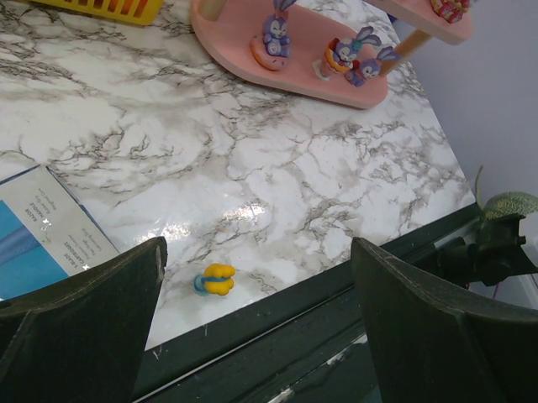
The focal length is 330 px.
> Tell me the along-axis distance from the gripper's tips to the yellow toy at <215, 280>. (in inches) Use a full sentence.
The approach depth from the fingertips to the yellow toy at <215, 280> is about 2.5 inches.
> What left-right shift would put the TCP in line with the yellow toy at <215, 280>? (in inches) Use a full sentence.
The side offset from the fingertips to the yellow toy at <215, 280> works out to 1.8 inches to the left.
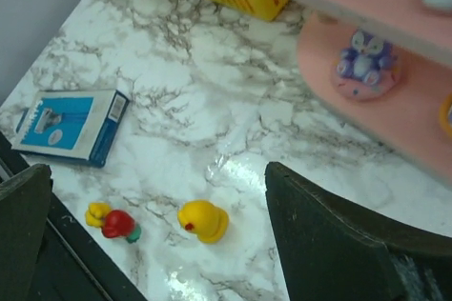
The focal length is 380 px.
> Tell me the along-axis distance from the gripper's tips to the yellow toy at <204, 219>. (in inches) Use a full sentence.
The approach depth from the fingertips to the yellow toy at <204, 219> is about 3.2 inches.
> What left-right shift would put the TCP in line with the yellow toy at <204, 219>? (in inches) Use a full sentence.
The side offset from the fingertips to the yellow toy at <204, 219> works out to 1.5 inches to the right.
